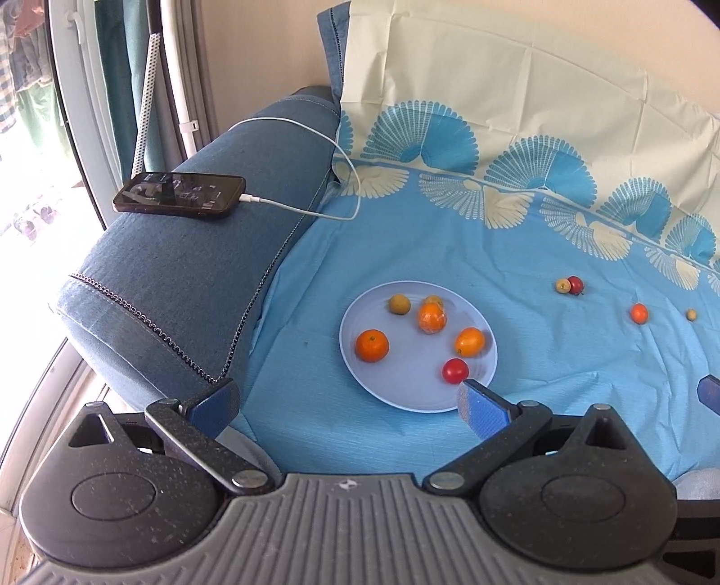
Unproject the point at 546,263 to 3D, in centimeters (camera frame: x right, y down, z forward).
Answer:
(35.0, -6.8, 52.7)

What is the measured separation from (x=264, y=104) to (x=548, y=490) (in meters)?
1.06

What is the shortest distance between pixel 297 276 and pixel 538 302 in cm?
37.2

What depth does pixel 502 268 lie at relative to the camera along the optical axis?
0.51 meters

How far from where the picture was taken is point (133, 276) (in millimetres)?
259

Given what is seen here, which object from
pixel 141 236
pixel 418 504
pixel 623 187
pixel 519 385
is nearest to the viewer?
pixel 418 504

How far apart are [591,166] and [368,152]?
51.7 centimetres

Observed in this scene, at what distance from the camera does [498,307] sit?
45.3cm

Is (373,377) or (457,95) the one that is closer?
(373,377)

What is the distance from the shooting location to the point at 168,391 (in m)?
0.26

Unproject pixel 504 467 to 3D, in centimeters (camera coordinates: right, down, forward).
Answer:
(3.3, 3.6, 6.1)

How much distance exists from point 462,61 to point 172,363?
71.4cm

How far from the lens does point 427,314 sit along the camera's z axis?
0.40 meters

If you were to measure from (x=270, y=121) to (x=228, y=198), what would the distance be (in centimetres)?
27.7

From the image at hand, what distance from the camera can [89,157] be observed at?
2.323 ft

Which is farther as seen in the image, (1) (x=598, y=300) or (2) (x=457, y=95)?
(2) (x=457, y=95)

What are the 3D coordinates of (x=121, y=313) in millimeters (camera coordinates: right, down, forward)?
(-194, 10, 235)

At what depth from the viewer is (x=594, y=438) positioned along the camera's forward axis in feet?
0.25

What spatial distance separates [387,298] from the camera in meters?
0.44

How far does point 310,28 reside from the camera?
66.0 centimetres

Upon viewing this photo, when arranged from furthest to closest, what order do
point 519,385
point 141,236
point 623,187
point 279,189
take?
1. point 623,187
2. point 279,189
3. point 519,385
4. point 141,236

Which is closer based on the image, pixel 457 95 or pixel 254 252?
pixel 254 252

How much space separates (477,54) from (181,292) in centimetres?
68.2
